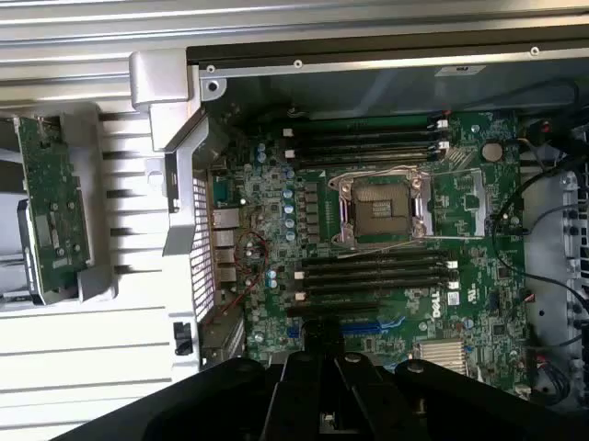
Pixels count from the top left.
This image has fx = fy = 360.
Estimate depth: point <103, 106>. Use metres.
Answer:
0.372 metres
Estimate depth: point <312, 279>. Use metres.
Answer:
0.356 metres
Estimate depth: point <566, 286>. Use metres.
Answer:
0.356 metres
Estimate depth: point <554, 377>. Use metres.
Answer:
0.358 metres
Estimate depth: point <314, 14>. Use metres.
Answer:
0.361 metres
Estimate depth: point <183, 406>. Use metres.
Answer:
0.083 metres
